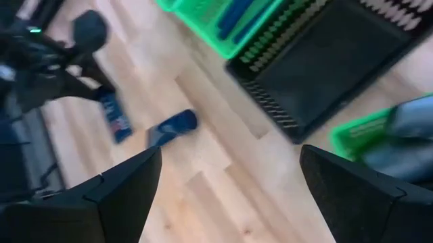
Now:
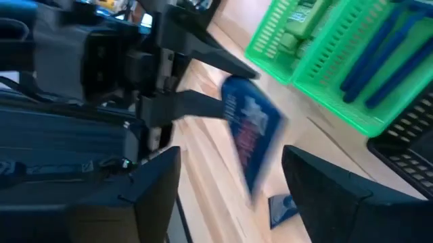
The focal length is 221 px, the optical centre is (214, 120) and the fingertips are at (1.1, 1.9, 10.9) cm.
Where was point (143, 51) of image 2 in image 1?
out of view
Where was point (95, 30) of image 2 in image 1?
out of view
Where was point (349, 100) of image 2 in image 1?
[223, 36]
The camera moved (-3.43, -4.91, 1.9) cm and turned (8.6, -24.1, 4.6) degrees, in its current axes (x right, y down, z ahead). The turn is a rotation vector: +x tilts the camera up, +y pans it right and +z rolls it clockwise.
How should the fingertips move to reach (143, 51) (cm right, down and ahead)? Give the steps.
Same point in image 1: out of view, so can't triangulate
Depth by eye ≈ 18.4 cm
Right of the camera = (x - centre x) × depth / focal length = (143 - 214) × 18.4 / 221 = -5.9 cm
Down from the camera = (y - centre y) × depth / focal length = (51 - 120) × 18.4 / 221 = -5.7 cm
Offset = (right, down, depth) - fingertips = (-5.9, -5.7, 18.4) - (1.1, 1.9, 10.9) = (-7.0, -7.6, 7.5) cm
Between the fingers? no
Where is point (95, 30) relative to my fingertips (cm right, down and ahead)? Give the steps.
Same point in image 1: out of view, so can't triangulate
Depth by eye ≈ 14.8 cm
Right of the camera = (x - centre x) × depth / focal length = (95 - 214) × 14.8 / 221 = -8.0 cm
Down from the camera = (y - centre y) × depth / focal length = (30 - 120) × 14.8 / 221 = -6.0 cm
Offset = (right, down, depth) - fingertips = (-8.0, -6.0, 14.8) - (1.1, 1.9, 10.9) = (-9.1, -7.9, 3.9) cm
Between the fingers? no
